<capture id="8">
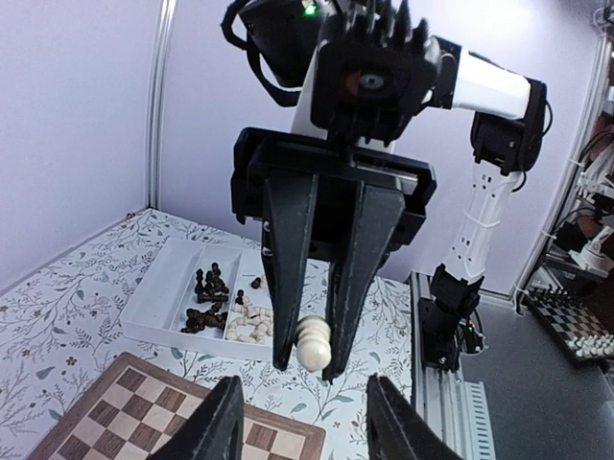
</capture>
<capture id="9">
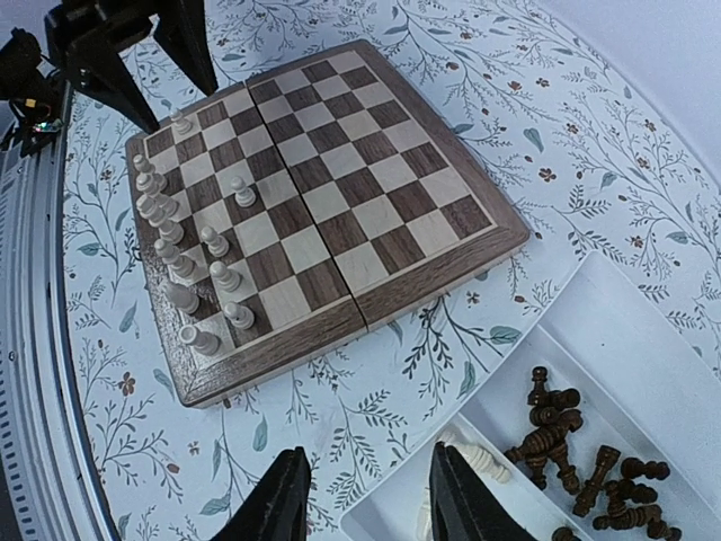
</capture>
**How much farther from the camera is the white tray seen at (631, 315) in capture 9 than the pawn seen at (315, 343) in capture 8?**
14.7 centimetres

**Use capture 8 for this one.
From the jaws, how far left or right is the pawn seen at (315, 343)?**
0.3 centimetres to the right

